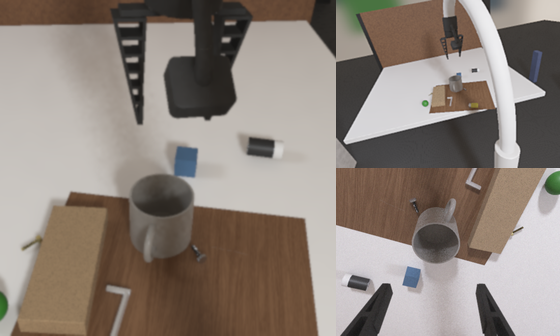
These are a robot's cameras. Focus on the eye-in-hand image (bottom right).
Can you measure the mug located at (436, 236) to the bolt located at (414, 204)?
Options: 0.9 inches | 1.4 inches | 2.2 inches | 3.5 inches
3.5 inches

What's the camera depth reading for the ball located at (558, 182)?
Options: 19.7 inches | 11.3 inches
11.3 inches

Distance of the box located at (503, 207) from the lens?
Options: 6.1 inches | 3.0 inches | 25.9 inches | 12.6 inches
12.6 inches

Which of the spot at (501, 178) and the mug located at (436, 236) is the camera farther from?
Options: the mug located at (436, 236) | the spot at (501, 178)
the mug located at (436, 236)

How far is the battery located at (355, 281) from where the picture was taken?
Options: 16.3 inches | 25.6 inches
16.3 inches

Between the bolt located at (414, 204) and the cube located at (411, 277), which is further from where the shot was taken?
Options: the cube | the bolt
the cube

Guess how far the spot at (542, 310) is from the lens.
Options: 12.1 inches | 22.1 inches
22.1 inches

